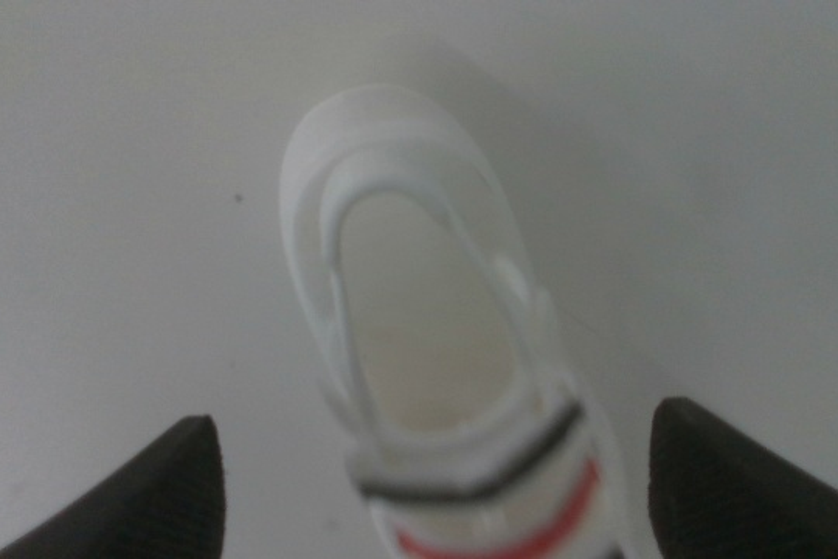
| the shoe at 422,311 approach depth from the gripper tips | 1.9 in |
